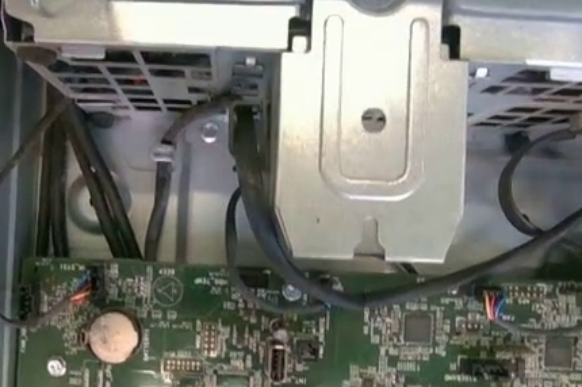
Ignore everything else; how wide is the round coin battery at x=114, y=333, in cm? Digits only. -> 2.0
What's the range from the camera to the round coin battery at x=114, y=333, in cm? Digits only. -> 21.2
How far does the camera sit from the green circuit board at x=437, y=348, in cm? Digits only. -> 21.7
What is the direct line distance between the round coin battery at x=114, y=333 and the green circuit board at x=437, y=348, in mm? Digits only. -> 131
